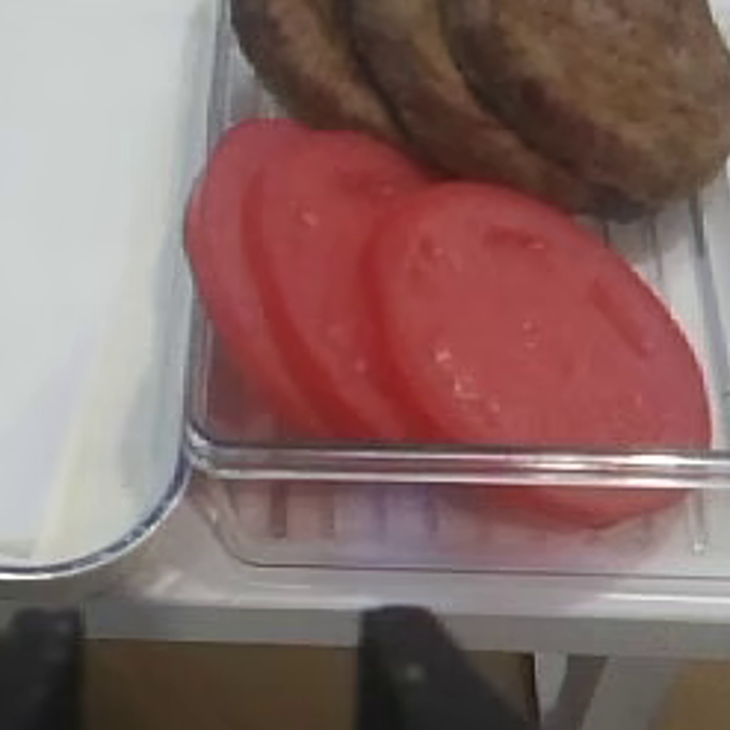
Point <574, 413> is 2.7 centimetres above the table.
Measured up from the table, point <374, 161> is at 4.1 centimetres.
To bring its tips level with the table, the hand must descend 15.3 centimetres.
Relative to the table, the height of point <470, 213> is 3.7 centimetres.
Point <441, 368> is 4.2 centimetres above the table.
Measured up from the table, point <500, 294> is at 3.3 centimetres.
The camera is 26.7 centimetres above the table.
